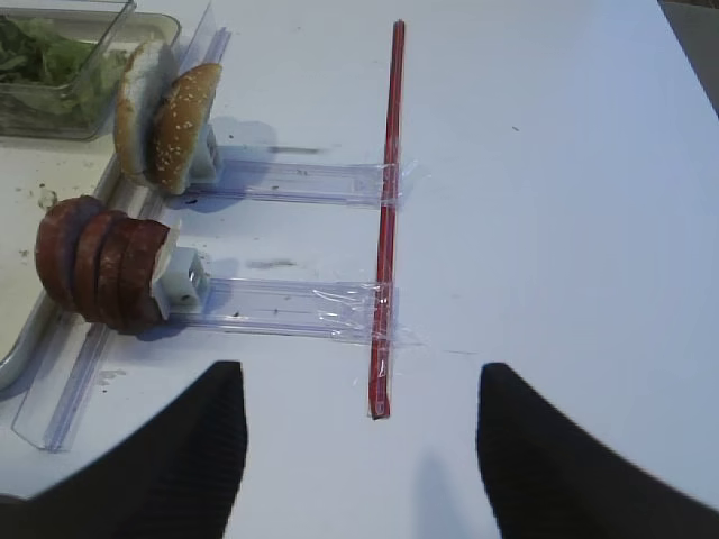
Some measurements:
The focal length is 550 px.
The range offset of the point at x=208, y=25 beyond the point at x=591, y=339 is 19.8 centimetres.
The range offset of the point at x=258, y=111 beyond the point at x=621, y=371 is 14.0 centimetres.
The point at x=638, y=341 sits 32.7 centimetres from the camera.
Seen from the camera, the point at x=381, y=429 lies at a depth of 29.9 centimetres.
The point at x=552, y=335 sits 33.0 centimetres from the camera.
